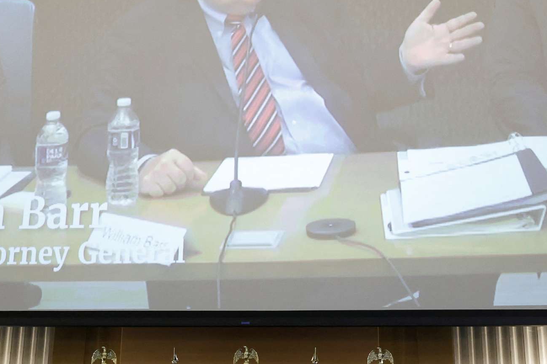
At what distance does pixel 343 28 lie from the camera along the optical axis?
6518mm

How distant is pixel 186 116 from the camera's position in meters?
6.37

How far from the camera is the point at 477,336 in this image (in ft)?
20.9

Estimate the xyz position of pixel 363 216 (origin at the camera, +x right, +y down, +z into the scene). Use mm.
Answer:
(531, 204, 6015)

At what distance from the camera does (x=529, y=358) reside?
6307 millimetres

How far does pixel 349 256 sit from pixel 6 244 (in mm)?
2074

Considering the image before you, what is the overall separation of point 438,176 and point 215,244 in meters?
1.38

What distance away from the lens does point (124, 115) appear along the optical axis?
6.42 metres

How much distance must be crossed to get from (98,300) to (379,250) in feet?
5.50

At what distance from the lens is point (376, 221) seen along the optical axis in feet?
19.7

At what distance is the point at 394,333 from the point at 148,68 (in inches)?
91.0

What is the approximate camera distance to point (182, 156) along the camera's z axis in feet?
20.6

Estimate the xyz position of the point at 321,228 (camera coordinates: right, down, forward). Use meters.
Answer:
(0.28, 0.28, 6.00)

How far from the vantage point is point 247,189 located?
613 centimetres

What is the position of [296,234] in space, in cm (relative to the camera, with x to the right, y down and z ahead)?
(13, 31, 600)

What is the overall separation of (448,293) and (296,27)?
197 cm

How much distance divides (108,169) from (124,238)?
49 cm

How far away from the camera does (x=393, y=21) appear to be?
6508 millimetres
